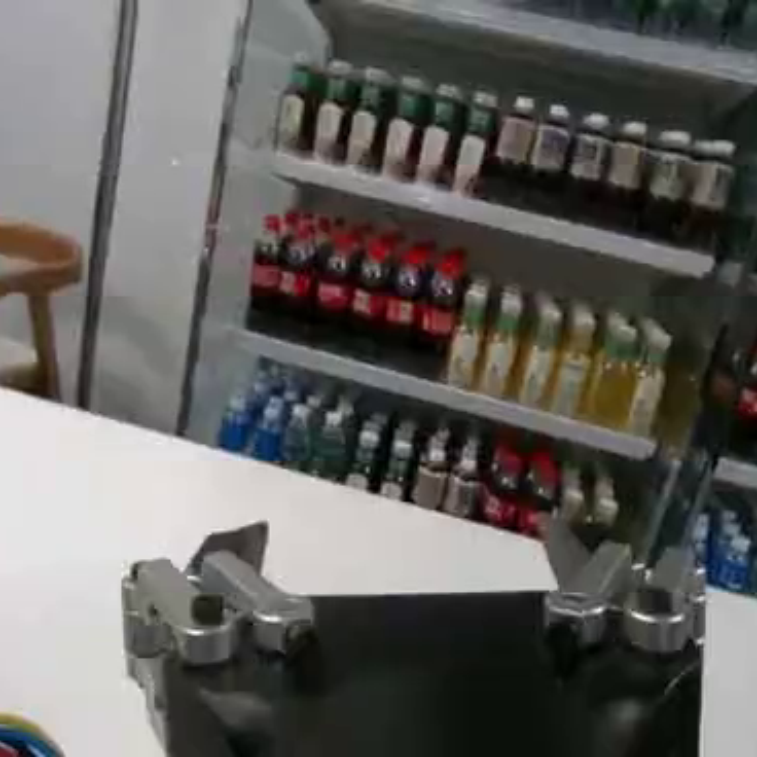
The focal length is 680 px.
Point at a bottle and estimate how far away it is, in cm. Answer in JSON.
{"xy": [470, 163], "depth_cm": 128.0}
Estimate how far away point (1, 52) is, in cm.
197.4
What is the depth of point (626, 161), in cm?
123.9
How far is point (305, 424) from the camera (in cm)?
142.6
